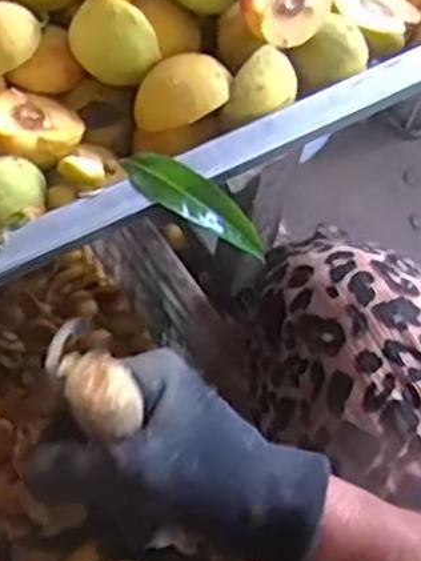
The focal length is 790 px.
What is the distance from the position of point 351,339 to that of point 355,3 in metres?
0.234

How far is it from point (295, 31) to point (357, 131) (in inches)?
20.89

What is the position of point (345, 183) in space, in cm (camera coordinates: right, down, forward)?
(16.5, -12.0, 97.7)

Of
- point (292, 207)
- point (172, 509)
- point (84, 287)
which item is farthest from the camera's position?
point (292, 207)

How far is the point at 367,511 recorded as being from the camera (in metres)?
0.347

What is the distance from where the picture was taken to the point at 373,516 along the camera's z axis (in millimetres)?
346

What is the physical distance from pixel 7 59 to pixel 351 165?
60.1 cm

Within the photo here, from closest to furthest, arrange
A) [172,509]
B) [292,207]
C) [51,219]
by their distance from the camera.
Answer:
[172,509] → [51,219] → [292,207]

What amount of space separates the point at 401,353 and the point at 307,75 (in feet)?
0.589

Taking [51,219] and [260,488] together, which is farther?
[51,219]

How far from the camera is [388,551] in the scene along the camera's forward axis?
340 millimetres

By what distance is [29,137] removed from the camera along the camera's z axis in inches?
17.23

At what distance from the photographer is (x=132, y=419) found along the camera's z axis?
347 millimetres

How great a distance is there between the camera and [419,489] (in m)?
0.403

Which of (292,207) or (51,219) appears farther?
(292,207)

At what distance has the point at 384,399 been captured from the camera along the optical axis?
421 millimetres

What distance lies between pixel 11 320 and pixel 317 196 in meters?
0.434

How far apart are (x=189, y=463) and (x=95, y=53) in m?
0.251

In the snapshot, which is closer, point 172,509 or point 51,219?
point 172,509

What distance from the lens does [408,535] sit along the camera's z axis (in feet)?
1.125

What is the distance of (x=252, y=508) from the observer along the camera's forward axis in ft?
1.109

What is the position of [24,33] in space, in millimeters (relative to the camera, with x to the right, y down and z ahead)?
(-109, -144, 453)

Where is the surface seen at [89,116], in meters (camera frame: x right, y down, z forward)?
(-0.074, -0.101, 0.480)
